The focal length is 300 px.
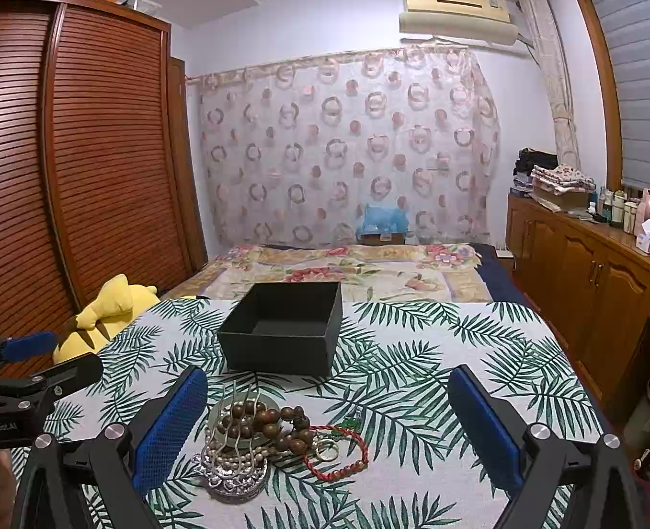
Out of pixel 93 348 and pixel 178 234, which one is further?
pixel 178 234

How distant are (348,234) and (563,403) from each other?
2.063 meters

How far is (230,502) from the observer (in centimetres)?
17.1

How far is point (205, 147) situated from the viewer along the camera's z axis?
2165 mm

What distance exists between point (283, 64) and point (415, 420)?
2365mm

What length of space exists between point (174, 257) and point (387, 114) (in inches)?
65.61

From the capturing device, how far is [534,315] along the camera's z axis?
360mm

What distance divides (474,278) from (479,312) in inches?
32.98

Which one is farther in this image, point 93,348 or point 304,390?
point 93,348

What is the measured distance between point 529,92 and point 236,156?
2347 mm

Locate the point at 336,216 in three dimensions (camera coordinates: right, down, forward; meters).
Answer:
(0.086, -0.361, 2.207)

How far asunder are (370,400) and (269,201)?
2.122 meters

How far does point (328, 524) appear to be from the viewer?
15.4 cm

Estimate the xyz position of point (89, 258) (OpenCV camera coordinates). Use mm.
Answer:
(-850, -40, 817)

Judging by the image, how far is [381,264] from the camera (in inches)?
53.12

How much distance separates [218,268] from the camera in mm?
1402

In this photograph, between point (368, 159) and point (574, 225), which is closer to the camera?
point (574, 225)

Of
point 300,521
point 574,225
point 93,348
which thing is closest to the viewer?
point 300,521

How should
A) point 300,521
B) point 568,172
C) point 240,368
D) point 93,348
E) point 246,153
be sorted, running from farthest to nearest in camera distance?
1. point 246,153
2. point 568,172
3. point 93,348
4. point 240,368
5. point 300,521

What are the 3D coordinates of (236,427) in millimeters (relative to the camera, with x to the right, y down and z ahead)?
(-80, 144, 226)

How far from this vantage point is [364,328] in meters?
0.392

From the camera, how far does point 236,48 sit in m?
1.866

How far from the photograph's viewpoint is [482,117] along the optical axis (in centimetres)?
172.4
